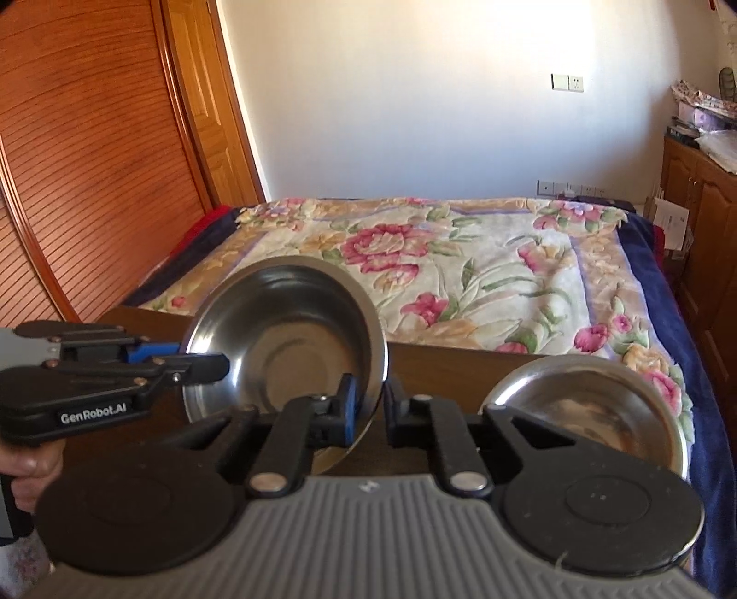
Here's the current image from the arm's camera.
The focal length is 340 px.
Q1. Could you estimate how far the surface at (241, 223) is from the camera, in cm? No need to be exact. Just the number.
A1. 122

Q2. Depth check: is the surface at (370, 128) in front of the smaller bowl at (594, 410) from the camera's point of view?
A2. no

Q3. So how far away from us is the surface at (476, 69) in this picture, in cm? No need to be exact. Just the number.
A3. 136

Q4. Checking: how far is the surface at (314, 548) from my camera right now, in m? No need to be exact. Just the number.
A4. 0.04

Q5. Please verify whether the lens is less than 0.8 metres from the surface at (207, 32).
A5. no

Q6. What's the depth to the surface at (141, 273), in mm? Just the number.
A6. 933

